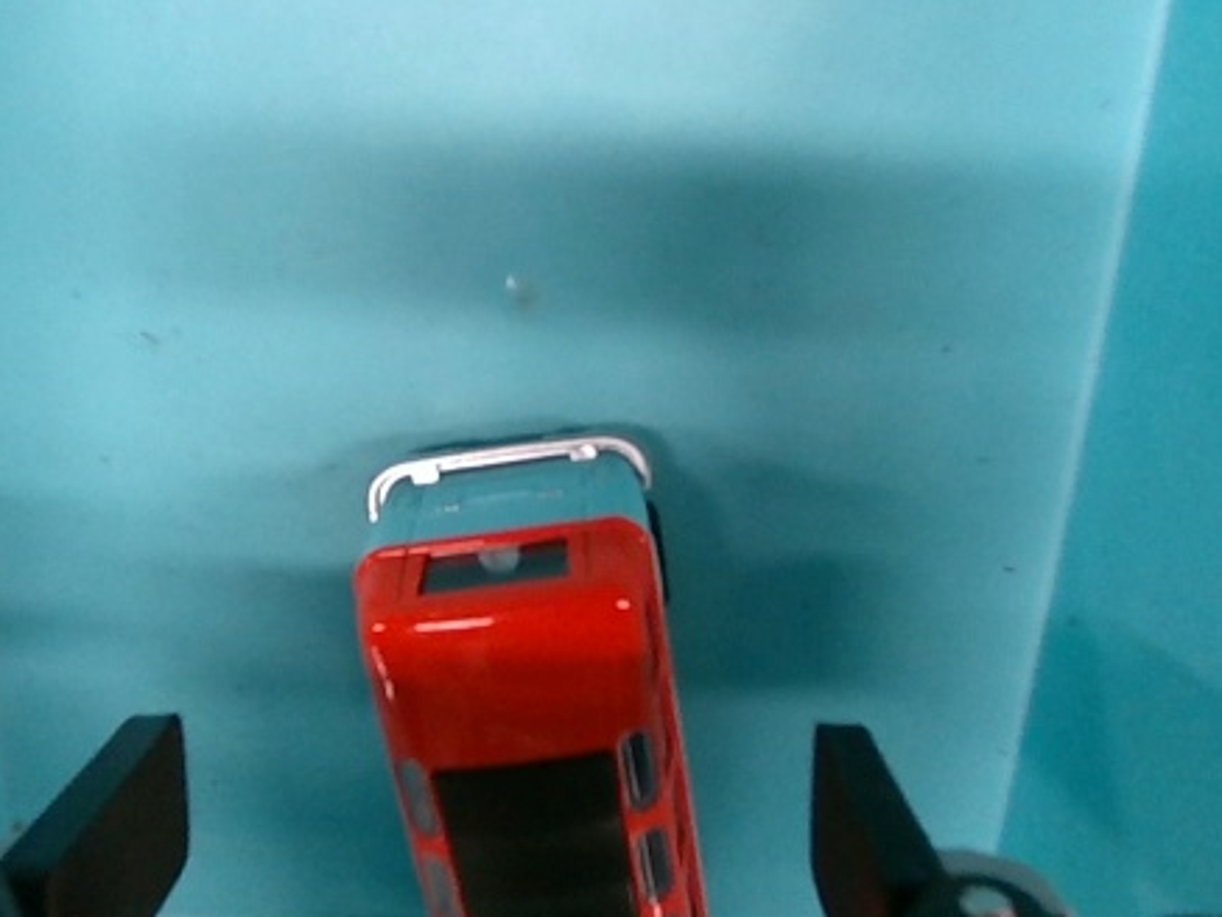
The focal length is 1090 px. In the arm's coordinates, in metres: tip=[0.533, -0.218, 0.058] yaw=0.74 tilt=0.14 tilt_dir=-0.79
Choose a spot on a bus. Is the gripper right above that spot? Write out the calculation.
Bus: at (532, 778)
Where the gripper would land: (508, 753)
Gap right in the picture ≈ 0.004 m
Gap up in the picture ≈ -0.003 m
Picture right, in the arm's axes = (cos(yaw), sin(yaw)) = (cos(0.74), sin(0.74)) = (0.738, 0.674)
Picture up, in the arm's axes = (-sin(yaw), cos(yaw)) = (-0.674, 0.738)
Move = gap right × picture right + gap up × picture up = 0.004 × (0.738, 0.674) + (-0.003) × (-0.674, 0.738) = (0.005, 0.000) m
New position = tip + move = (0.533, -0.218) + (0.005, 0.000) = (0.538, -0.218) m
Distance to move = √(0.005² + 0.000²) = 0.005 m
Lined up (within 0.02 m)? 0.005 < 0.02, so yes
